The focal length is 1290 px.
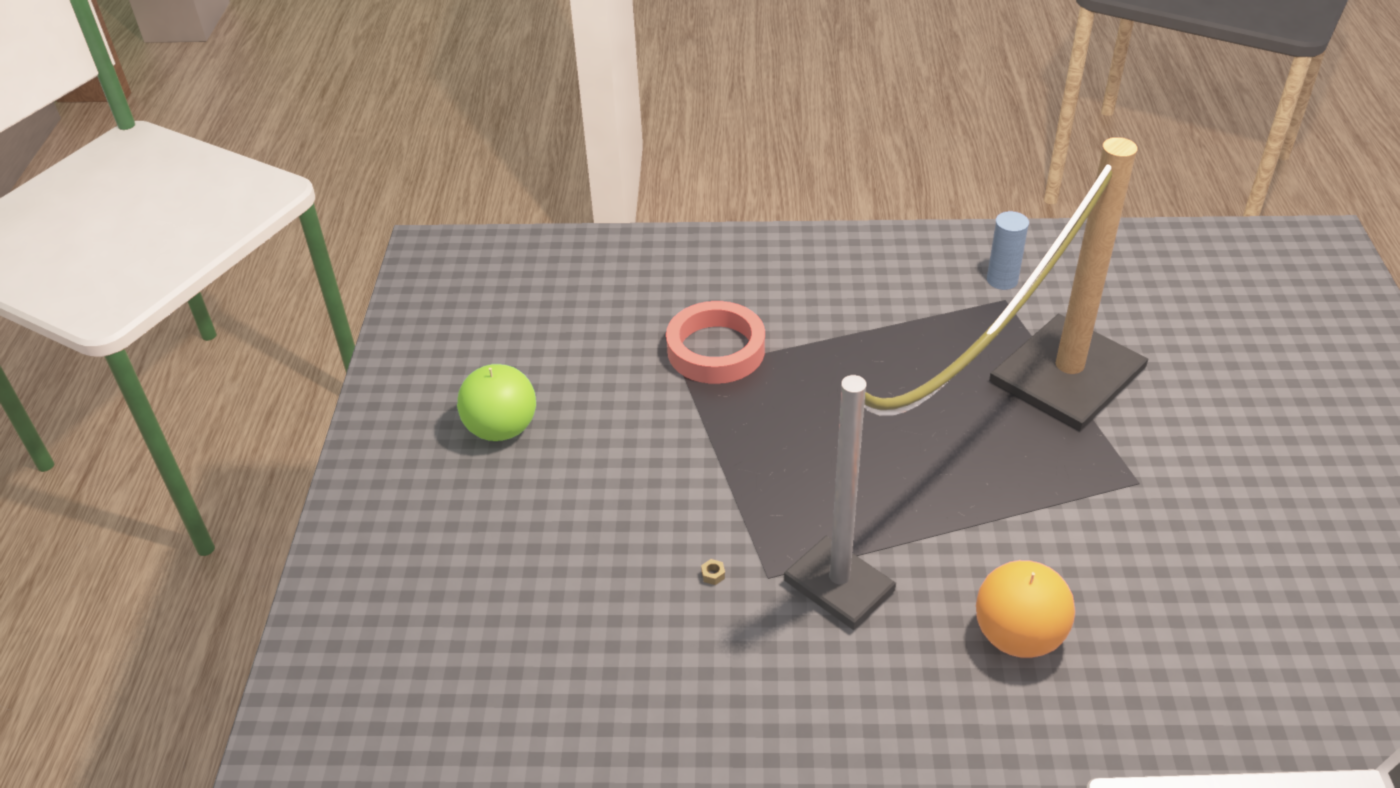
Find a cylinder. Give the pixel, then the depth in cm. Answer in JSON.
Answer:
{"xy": [1007, 250], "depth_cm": 138.2}

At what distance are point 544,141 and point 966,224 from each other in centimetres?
156.8

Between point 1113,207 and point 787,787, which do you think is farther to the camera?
point 1113,207

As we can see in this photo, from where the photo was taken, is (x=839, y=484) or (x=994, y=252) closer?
(x=839, y=484)

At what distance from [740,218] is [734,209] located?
34 mm

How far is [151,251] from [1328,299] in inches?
61.08

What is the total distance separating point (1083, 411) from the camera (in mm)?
1258

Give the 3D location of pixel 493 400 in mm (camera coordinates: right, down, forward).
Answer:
(-197, 6, 1227)

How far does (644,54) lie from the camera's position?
10.322ft

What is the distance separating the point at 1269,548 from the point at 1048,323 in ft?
1.07

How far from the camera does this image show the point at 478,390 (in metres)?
1.23

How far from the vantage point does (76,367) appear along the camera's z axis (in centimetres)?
238.3

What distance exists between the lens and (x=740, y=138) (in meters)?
2.87

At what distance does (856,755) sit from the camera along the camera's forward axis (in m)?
1.01

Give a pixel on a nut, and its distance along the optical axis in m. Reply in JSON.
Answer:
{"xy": [713, 577], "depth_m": 1.133}

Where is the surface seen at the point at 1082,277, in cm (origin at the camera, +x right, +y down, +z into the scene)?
(36.1, -11.0, 121.6)

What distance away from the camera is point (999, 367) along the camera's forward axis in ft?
4.29

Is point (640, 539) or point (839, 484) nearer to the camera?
point (839, 484)

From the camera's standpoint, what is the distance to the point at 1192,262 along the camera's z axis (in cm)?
144.4
